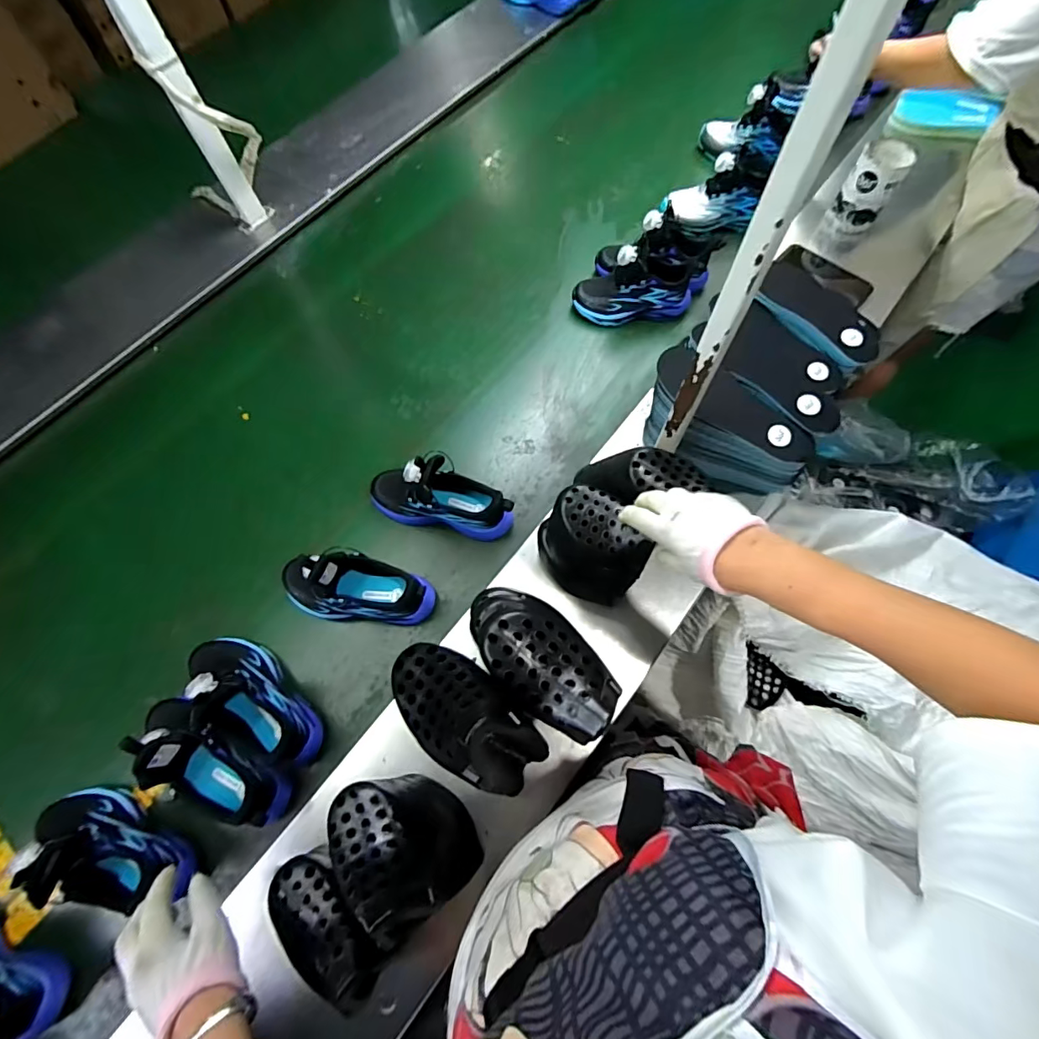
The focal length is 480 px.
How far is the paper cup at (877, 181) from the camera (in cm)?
86.7
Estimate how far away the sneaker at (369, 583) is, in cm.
64.3
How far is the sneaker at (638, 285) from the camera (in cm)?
82.2
